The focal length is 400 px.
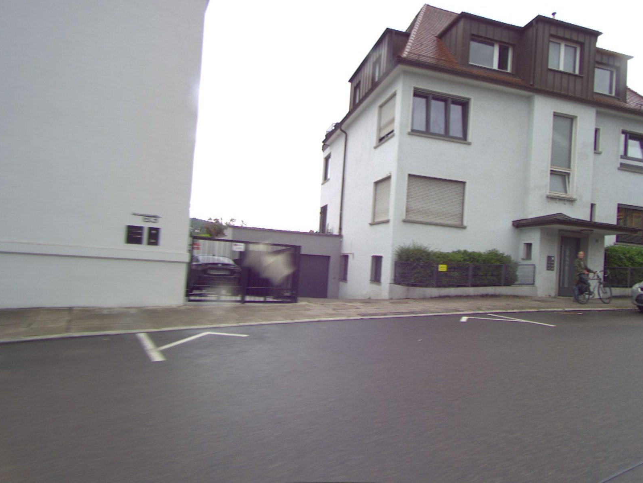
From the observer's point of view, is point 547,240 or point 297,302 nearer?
point 297,302

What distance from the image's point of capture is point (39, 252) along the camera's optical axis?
831cm

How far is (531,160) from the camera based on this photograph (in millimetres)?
14797

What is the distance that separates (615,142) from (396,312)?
46.8 feet

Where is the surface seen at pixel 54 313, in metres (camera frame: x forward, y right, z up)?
(7.46, -4.93, -1.27)

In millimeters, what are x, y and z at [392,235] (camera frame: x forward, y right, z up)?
(13796, 2495, 216)

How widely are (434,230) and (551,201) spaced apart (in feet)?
16.4

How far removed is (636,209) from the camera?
16756 millimetres

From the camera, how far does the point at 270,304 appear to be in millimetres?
9687

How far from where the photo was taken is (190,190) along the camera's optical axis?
31.1ft

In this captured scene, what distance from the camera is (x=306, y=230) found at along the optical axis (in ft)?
63.1

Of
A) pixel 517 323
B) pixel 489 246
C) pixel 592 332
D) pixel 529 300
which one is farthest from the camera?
pixel 489 246

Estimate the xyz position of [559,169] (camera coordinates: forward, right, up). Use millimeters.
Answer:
(16286, 9993, 2914)

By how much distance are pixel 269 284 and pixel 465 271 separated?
668 centimetres

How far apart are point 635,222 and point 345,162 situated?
13.2 m

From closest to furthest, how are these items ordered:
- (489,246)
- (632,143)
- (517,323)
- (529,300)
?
(517,323) → (529,300) → (489,246) → (632,143)

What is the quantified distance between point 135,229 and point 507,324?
27.2 ft

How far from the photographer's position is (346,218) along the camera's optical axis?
1905 centimetres

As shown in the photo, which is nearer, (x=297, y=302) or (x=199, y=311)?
(x=199, y=311)

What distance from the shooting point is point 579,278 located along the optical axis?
1225 cm

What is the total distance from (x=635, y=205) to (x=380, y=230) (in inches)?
448

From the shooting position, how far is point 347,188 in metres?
19.2

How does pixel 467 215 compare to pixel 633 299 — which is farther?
pixel 467 215
